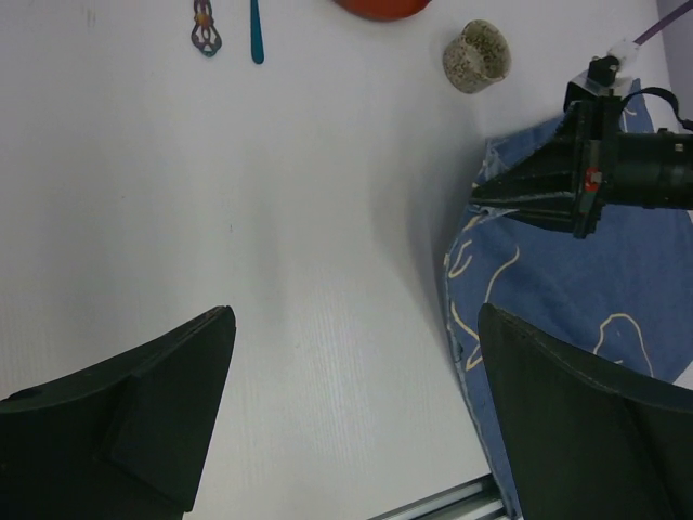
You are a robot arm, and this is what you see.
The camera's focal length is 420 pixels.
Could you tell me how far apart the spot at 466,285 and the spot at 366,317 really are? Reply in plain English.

Estimated: 0.126 metres.

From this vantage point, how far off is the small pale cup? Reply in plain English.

Around 0.506 metres.

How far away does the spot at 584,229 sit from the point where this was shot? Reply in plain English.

Estimated at 0.345 metres.

